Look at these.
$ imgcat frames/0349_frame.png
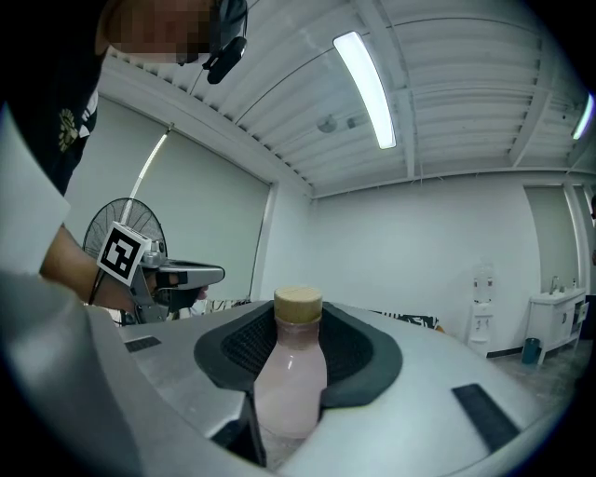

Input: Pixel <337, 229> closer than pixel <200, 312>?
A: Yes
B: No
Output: B
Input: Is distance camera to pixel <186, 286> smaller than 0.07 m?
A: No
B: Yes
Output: A
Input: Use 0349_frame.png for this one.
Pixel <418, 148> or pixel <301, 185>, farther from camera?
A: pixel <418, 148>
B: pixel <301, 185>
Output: B
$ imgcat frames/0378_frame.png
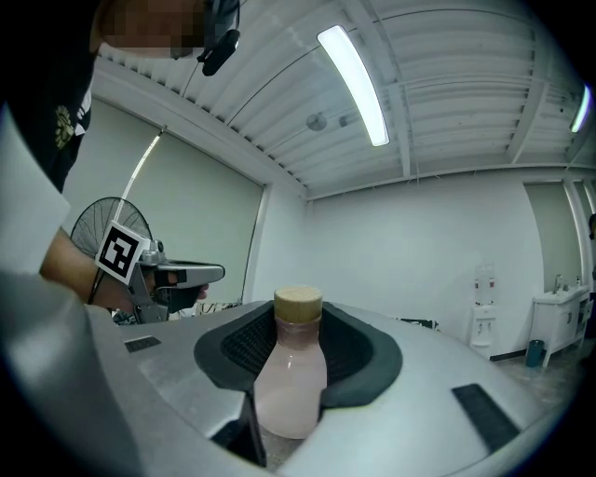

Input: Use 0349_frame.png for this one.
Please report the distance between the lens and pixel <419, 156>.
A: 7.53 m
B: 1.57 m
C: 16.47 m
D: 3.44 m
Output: B
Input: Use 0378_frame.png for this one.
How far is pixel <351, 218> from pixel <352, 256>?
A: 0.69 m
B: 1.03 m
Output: A
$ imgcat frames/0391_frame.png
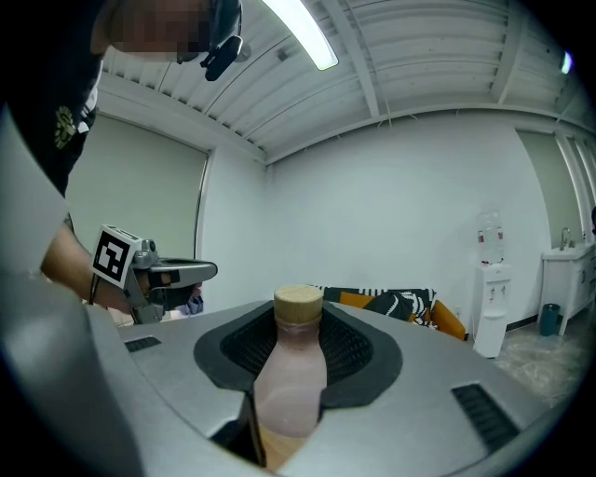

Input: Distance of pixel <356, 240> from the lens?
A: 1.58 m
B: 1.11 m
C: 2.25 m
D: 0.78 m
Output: A
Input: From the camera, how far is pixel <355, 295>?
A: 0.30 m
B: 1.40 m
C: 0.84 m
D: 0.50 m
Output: B
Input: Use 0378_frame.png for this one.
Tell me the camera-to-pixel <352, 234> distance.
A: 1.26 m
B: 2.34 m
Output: B
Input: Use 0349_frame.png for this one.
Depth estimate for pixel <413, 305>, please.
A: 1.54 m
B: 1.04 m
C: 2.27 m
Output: A
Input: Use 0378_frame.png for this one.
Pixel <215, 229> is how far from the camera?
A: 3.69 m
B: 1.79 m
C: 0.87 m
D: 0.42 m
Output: B
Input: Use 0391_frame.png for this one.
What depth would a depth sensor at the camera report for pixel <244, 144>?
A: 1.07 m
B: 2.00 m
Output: B
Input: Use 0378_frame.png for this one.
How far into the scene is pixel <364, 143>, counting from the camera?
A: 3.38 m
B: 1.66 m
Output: B
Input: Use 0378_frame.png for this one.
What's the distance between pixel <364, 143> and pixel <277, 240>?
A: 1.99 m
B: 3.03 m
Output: A
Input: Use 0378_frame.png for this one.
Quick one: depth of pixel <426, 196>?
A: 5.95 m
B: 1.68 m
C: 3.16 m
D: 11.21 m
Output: B
